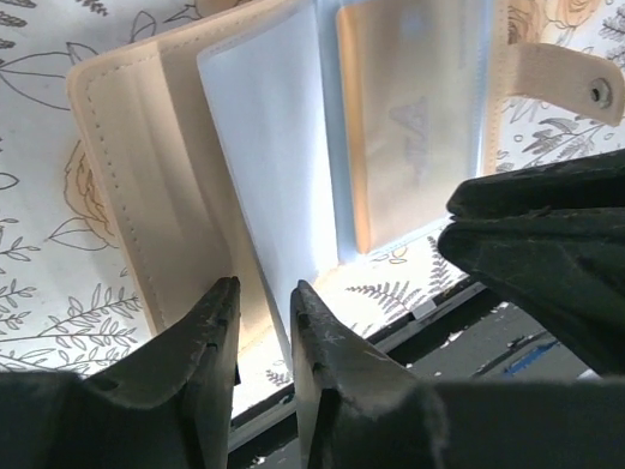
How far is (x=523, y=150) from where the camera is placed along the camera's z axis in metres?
0.23

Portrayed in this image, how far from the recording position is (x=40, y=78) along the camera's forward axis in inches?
4.65

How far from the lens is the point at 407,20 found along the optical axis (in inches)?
6.14

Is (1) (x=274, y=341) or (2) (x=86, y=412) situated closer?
(2) (x=86, y=412)

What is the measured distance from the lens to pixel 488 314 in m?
0.28

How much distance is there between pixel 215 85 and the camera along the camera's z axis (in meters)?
0.12

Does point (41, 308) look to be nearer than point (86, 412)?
No

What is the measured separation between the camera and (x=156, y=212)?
129 mm

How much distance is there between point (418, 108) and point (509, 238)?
6.1 cm

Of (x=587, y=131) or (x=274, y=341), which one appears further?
(x=587, y=131)

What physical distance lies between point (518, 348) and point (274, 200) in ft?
0.75

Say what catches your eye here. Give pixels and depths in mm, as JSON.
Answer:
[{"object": "open tan card holder", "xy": [130, 160], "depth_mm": 120}]

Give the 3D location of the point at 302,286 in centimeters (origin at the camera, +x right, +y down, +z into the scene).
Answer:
(-0.3, 1.3, 13.5)

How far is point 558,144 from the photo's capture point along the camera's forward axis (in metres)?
0.25

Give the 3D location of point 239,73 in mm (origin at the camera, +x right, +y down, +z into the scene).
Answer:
(-18, -39, 123)

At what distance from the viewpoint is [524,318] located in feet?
0.99

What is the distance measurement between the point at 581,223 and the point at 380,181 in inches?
2.71
